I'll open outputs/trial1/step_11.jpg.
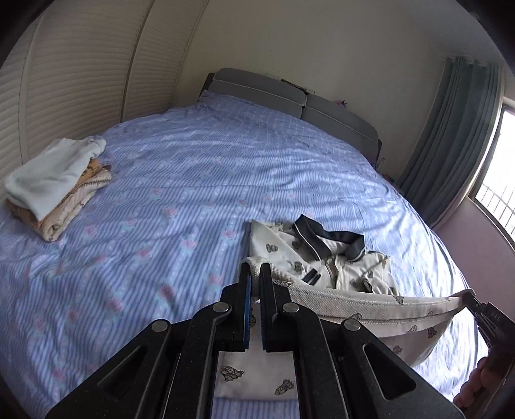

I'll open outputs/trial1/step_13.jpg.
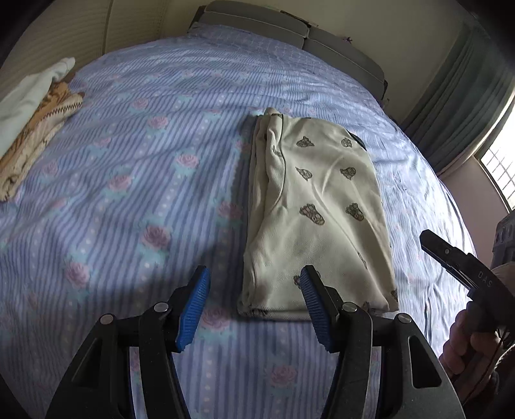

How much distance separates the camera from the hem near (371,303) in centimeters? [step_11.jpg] 12.0 cm
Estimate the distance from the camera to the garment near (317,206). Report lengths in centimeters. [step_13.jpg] 16.7 cm
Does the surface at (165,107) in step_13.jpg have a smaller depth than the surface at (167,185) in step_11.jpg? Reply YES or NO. YES
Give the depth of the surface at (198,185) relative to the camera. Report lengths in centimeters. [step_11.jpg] 39.1 cm
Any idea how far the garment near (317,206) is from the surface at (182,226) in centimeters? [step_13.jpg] 11.4 cm
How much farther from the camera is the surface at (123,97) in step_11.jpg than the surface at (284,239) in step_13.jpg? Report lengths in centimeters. 88.8 cm
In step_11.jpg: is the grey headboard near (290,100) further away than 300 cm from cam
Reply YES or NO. NO
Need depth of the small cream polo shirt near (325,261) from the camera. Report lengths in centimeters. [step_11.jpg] 33.8 cm
